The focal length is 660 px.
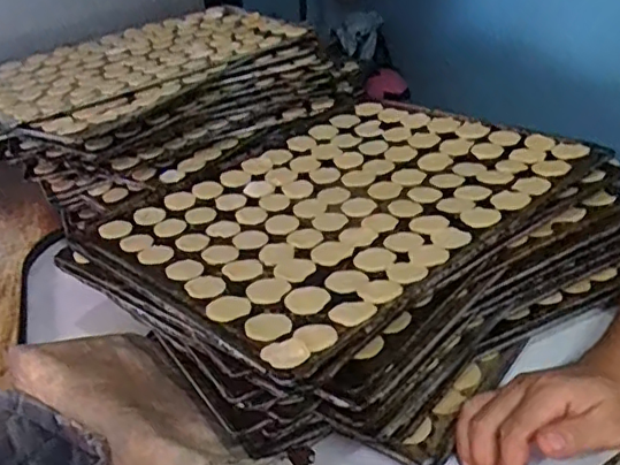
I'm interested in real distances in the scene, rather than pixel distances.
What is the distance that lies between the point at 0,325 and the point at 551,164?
59.4 centimetres

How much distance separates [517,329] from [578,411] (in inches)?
5.54

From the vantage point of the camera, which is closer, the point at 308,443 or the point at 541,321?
the point at 308,443

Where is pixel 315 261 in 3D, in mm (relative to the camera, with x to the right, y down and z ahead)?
(5, 25, 559)

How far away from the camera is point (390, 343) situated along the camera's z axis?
1.628 feet

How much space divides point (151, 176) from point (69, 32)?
621mm

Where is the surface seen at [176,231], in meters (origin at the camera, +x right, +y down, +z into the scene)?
(-0.130, -0.001, 0.634)

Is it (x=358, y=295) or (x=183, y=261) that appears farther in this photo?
(x=183, y=261)

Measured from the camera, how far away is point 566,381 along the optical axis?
48.5 centimetres

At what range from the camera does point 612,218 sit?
64.8 centimetres

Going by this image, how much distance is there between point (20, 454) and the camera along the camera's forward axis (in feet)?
1.659

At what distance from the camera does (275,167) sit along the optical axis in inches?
29.29

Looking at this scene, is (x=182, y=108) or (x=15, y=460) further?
(x=182, y=108)

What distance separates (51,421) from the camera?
0.538 metres

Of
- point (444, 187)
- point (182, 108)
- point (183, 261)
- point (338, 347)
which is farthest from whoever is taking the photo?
point (182, 108)

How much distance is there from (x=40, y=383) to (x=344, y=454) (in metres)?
0.258

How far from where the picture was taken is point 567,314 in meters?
0.636

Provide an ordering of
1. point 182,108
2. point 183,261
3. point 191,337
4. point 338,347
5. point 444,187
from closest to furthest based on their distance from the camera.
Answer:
point 338,347, point 191,337, point 183,261, point 444,187, point 182,108

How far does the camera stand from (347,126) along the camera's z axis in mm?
834

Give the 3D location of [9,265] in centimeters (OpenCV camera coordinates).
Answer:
(-38.2, 4.2, 81.5)

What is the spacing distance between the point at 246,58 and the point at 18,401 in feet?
1.780

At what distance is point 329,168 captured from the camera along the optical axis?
2.392 feet

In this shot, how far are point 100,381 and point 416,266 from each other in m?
0.277
